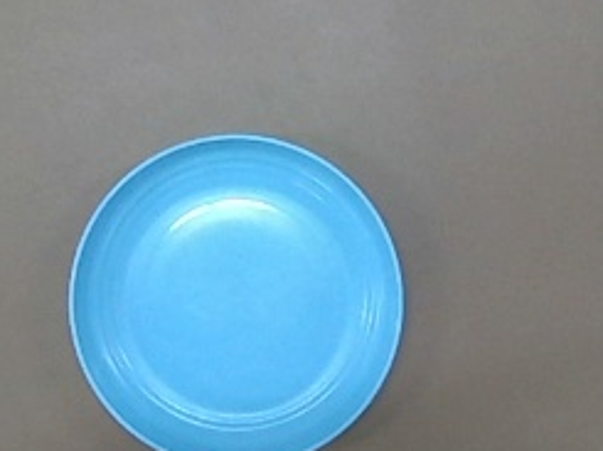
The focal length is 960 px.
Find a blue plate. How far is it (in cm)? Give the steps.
Location: (235, 296)
Endpoints: (70, 303), (402, 303)
Size in pixels = 402 − 70 = 332 px
Actual size ≈ 19.8 cm
Distance = focal length × actual size / size in pixels = 960 × 19.8 / 332 = 57.3 cm
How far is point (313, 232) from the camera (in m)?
0.582
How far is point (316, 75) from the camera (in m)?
0.592
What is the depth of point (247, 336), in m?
0.581
